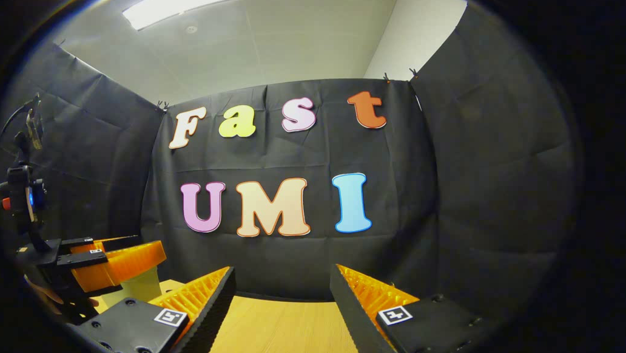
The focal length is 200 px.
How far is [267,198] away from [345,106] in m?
0.734

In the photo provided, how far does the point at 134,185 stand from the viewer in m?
0.907

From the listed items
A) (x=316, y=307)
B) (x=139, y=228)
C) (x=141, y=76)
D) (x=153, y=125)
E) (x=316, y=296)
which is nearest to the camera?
(x=316, y=307)

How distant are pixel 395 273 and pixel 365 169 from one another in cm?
58.3

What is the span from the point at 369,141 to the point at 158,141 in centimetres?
143.0

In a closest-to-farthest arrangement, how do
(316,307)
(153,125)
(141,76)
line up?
(316,307) → (153,125) → (141,76)

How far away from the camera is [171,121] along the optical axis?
1201 mm

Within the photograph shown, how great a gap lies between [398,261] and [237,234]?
79.4 cm

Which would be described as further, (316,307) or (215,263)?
(215,263)

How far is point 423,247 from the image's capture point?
81.6 cm

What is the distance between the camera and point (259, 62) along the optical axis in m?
2.284

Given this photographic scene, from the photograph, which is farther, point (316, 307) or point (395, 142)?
point (395, 142)

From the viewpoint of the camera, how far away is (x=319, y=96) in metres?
1.139

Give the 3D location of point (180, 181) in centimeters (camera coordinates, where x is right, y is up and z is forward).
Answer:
(-76.5, -1.4, 98.0)

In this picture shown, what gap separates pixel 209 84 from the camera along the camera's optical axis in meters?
2.539

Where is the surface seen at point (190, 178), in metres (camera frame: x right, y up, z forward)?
(-0.687, 0.003, 0.981)

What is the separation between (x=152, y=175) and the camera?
1.037 metres

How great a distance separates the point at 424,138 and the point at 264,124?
900mm

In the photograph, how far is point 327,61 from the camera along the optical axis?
2.371 meters

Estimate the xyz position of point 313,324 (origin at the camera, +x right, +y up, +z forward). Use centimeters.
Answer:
(3.1, -57.0, 51.0)

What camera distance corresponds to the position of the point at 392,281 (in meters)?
0.777

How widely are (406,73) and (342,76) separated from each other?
157.9 centimetres

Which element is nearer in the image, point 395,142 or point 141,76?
point 395,142
